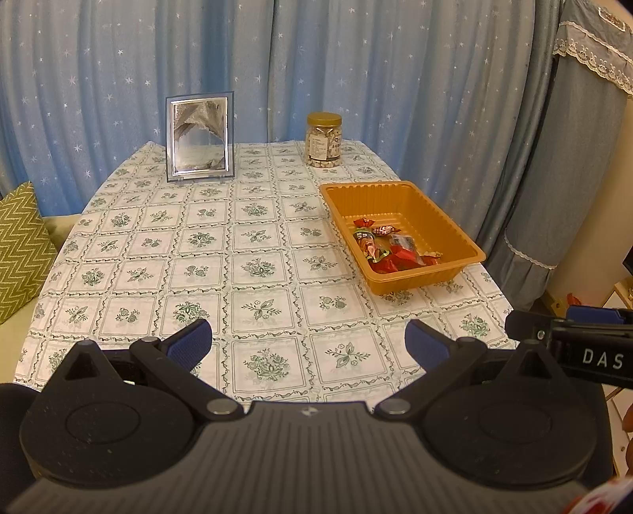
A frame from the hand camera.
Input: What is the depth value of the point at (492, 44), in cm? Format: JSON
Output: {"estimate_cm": 86.4}
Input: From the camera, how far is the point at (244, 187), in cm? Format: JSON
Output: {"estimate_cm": 66.7}
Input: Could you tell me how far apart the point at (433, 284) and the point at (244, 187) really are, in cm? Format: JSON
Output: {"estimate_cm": 46.0}
